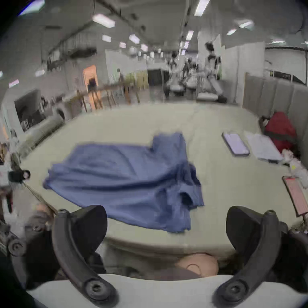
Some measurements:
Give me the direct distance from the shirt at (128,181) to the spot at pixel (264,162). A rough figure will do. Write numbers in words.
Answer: nineteen inches
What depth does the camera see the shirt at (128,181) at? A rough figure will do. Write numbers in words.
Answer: twelve inches
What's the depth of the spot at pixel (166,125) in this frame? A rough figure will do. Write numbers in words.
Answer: twenty-four inches
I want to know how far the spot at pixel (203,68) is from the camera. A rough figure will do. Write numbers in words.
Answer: sixty-six inches
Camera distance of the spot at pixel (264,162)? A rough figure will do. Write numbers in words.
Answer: eleven inches
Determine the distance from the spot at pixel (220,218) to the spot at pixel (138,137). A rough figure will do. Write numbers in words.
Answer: nineteen inches
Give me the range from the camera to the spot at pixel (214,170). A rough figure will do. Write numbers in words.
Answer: thirteen inches
